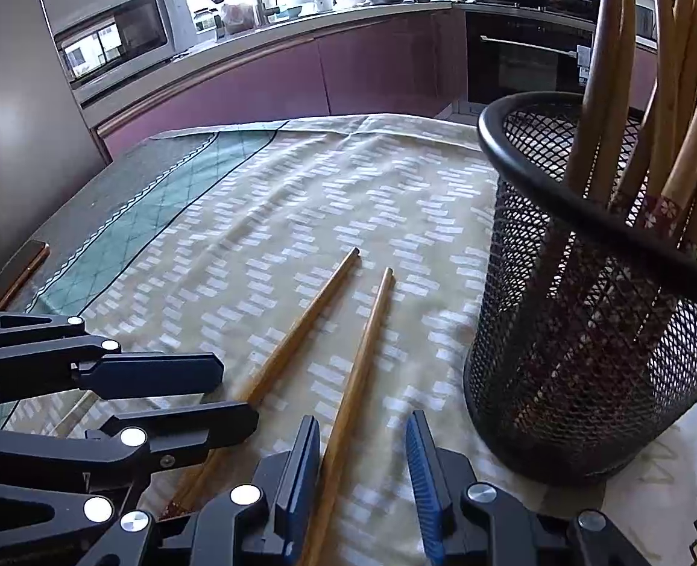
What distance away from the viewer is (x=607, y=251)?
43mm

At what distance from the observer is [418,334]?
5.98 inches

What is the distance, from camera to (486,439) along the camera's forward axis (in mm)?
113

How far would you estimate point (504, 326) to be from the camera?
87 mm

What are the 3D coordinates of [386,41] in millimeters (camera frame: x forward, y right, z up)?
(1343, 148, 1051)

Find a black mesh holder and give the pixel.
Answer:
(617,353)

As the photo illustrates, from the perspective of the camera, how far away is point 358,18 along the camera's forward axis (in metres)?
1.106

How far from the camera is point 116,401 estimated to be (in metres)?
0.149

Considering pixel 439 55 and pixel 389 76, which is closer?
pixel 389 76

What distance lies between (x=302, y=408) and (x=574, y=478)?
10.3 cm

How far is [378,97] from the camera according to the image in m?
1.418

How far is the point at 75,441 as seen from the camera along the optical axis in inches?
2.79

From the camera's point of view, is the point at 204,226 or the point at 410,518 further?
the point at 204,226

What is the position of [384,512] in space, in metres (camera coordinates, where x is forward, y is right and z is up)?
(0.103, 0.012, -0.073)

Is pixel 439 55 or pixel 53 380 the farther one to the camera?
pixel 439 55

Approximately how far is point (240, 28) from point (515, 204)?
163.0cm

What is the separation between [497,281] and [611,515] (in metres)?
0.093

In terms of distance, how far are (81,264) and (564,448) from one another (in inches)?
13.18
